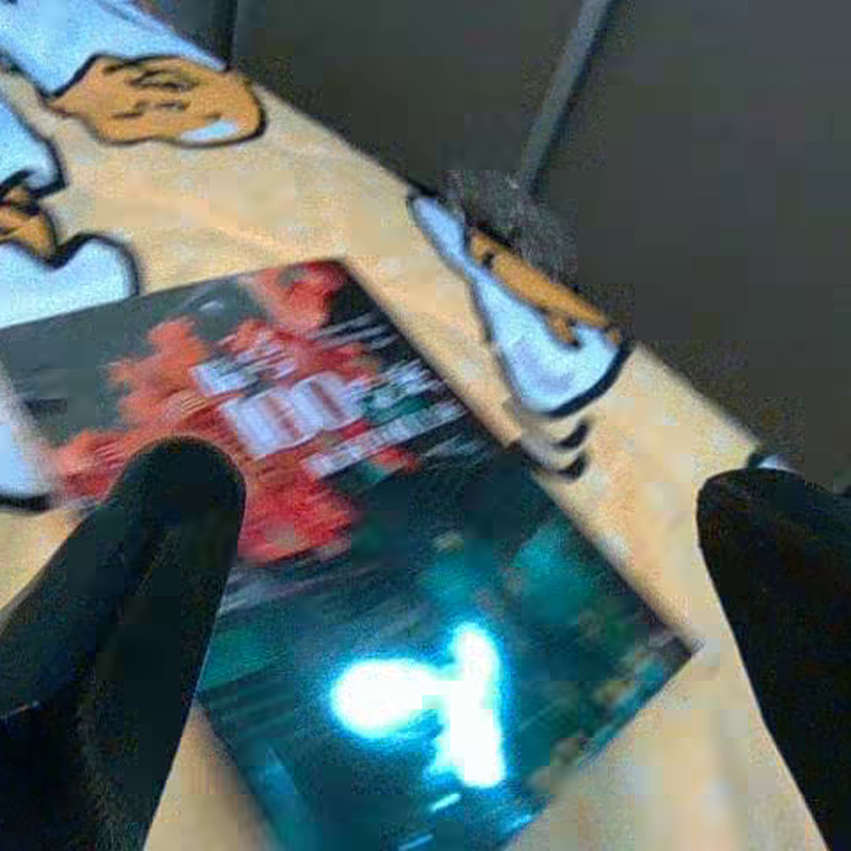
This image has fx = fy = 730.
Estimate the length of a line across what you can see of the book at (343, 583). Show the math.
Real span: about 20.3 cm
Opposite edges: (103, 307), (539, 809)
Span in pixels = sqrt((539 - 103)^2 + (809 - 307)^2) = 665 px
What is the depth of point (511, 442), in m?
0.272
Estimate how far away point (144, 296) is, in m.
0.254
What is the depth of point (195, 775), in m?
0.159
